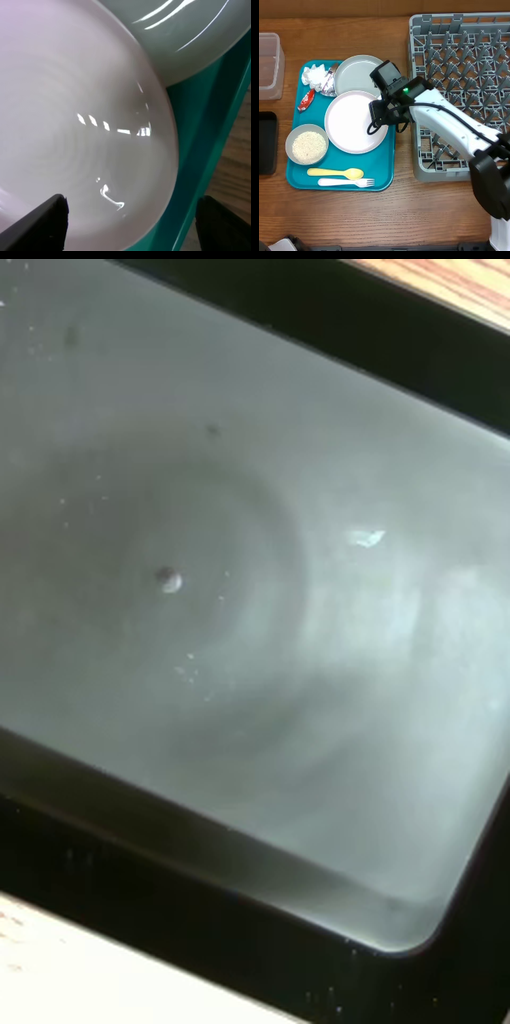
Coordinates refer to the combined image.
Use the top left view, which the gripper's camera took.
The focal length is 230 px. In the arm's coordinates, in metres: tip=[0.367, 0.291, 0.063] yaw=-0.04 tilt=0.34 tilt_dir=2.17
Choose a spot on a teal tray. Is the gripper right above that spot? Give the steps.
Teal tray: at (227, 132)
Spot straight below the gripper: (147, 166)
Gap right in the image ≈ 0.046 m
Gap up in the image ≈ 0.024 m
Image right, in the arm's axes = (cos(yaw), sin(yaw)) = (cos(-0.04), sin(-0.04)) = (0.999, -0.040)
Image up, in the arm's axes = (-sin(yaw), cos(yaw)) = (0.040, 0.999)
Move = gap right × image right + gap up × image up = 0.046 × (0.999, -0.040) + 0.024 × (0.040, 0.999) = (0.047, 0.022) m
Goal = tip + move = (0.367, 0.291) + (0.047, 0.022) = (0.414, 0.313) m
Length of the move = √(0.047² + 0.022²) = 0.052 m
Lined up (within 0.02 m)? 0.052 ≥ 0.02, so no
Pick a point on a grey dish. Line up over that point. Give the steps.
Grey dish: at (189, 28)
Spot straight below the gripper: (147, 166)
Gap right in the image ≈ 0.022 m
Gap up in the image ≈ 0.085 m
Image right, in the arm's axes = (cos(yaw), sin(yaw)) = (cos(-0.04), sin(-0.04)) = (0.999, -0.040)
Image up, in the arm's axes = (-sin(yaw), cos(yaw)) = (0.040, 0.999)
Move = gap right × image right + gap up × image up = 0.022 × (0.999, -0.040) + 0.085 × (0.040, 0.999) = (0.025, 0.084) m
Goal = tip + move = (0.367, 0.291) + (0.025, 0.084) = (0.392, 0.375) m
Length of the move = √(0.025² + 0.084²) = 0.088 m
Lined up to begin with (within 0.02 m)? 0.088 ≥ 0.02, so no
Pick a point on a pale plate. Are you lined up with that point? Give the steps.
Pale plate: at (35, 119)
Spot straight below the gripper: (147, 166)
Gap right in the image ≈ -0.081 m
Gap up in the image ≈ 0.027 m
Image right, in the arm's axes = (cos(yaw), sin(yaw)) = (cos(-0.04), sin(-0.04)) = (0.999, -0.040)
Image up, in the arm's axes = (-sin(yaw), cos(yaw)) = (0.040, 0.999)
Move = gap right × image right + gap up × image up = -0.081 × (0.999, -0.040) + 0.027 × (0.040, 0.999) = (-0.080, 0.030) m
Goal = tip + move = (0.367, 0.291) + (-0.080, 0.030) = (0.287, 0.321) m
Length of the move = √((-0.080)² + 0.030²) = 0.085 m
Lined up (within 0.02 m)? 0.085 ≥ 0.02, so no
